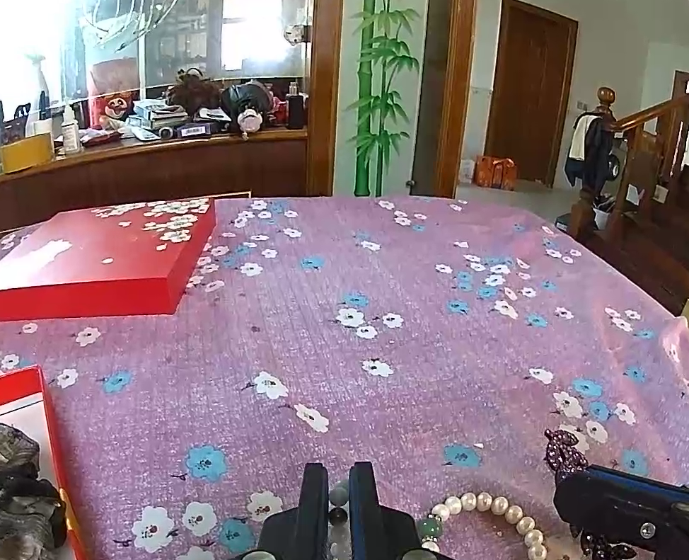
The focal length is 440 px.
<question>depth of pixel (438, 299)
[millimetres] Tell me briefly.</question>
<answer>The picture puts pixel (438, 299) at a depth of 406 millimetres.</answer>
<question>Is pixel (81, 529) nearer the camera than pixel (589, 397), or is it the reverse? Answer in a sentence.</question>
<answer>Looking at pixel (81, 529) and pixel (589, 397), what sits nearer the lens is pixel (81, 529).</answer>
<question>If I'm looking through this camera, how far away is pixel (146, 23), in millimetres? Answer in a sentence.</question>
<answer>From where the picture was taken, pixel (146, 23) is about 729 millimetres away.</answer>
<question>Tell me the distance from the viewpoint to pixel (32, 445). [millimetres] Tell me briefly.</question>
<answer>By my estimate, pixel (32, 445) is 159 millimetres from the camera.</answer>
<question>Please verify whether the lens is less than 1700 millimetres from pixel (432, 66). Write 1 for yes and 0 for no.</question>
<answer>1</answer>
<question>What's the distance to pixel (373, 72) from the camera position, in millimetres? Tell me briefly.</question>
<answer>Pixel (373, 72) has a depth from the camera of 862 millimetres.</answer>
